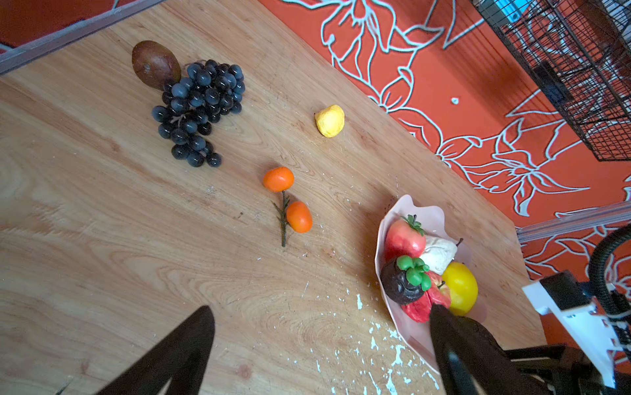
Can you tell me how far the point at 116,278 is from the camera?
0.689 feet

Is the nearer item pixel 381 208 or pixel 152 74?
pixel 152 74

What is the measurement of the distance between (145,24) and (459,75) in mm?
613

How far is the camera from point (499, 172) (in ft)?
2.18

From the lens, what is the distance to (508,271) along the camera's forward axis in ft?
2.07

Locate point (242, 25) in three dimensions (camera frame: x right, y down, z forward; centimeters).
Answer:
(-16.0, -31.1, 44.8)

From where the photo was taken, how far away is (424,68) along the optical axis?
0.52 m

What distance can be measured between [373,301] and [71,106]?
17.78 inches

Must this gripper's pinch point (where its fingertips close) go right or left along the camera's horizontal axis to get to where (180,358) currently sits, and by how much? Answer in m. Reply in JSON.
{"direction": "left", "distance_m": 0.046}

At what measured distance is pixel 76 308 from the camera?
190 millimetres

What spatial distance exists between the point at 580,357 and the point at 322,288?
11.38 inches

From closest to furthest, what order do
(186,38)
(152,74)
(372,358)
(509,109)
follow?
(152,74) → (372,358) → (186,38) → (509,109)

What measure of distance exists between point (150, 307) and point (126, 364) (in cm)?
4.2

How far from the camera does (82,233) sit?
8.28 inches

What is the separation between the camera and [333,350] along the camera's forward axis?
0.29 m

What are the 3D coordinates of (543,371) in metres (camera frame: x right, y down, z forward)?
(0.234, 0.179, 0.233)

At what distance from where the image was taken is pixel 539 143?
574mm

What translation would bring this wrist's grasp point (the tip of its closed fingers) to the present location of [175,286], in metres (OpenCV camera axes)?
(-0.152, 0.043, 0.137)

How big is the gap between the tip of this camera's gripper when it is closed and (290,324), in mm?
212

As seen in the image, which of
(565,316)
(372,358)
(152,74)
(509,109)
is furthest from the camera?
(509,109)

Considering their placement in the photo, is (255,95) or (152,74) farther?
(255,95)

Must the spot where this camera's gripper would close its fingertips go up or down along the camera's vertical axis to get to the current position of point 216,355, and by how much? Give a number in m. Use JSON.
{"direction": "down", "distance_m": 0.107}

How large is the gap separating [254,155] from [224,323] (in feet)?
0.70

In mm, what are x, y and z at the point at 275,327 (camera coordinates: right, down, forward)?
(-54, 154, 265)

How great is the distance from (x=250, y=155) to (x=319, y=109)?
202 mm

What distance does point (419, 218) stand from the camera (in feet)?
1.40
